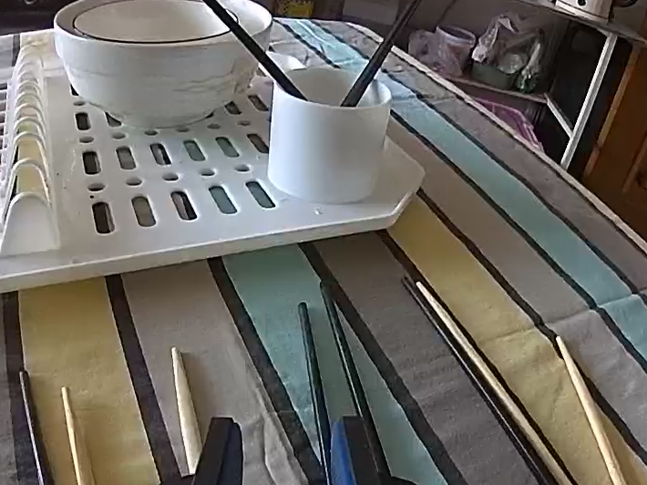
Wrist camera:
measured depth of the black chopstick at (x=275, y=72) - 11.6in.
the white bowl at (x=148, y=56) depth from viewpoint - 12.0in.
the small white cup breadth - 2.5in.
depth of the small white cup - 11.7in.
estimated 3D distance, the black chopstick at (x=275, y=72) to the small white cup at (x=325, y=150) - 2.1in.
